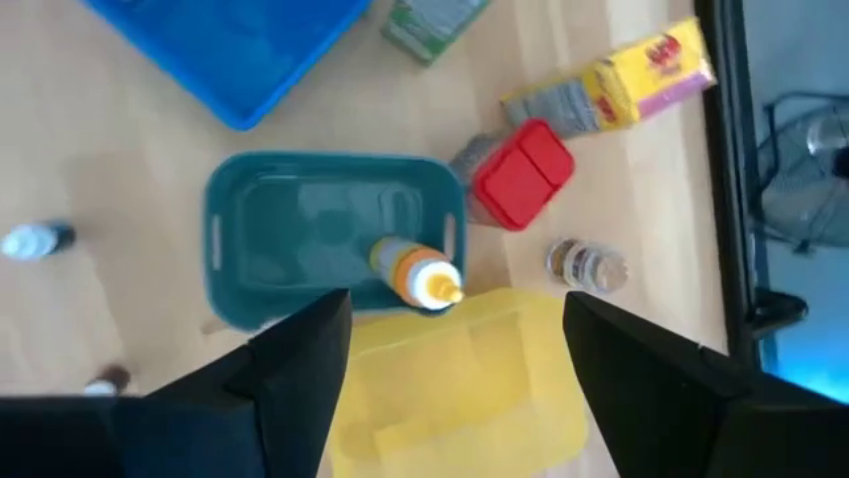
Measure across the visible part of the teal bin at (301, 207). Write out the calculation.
Actual span ≈ 15.7 cm
Edges: (204, 240), (464, 240)
Span in the image = 464 − 204 = 260 px
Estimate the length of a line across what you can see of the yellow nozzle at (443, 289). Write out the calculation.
Actual span ≈ 1.9 cm
Edges: (432, 277), (456, 302)
Span in the image = √((456 − 432)² + (302 − 277)²) = 35 px
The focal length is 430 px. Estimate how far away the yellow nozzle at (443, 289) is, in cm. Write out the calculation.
Distance = focal length × actual span ÷ span in the image = 430 × 1.9 ÷ 35 = 23.3 cm
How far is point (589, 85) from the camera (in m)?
0.250
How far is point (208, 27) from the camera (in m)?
0.275
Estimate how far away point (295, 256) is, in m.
0.305
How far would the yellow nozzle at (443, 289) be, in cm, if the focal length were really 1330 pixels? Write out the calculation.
Distance = focal length × actual span ÷ span in the image = 1330 × 1.9 ÷ 35 = 72.2 cm
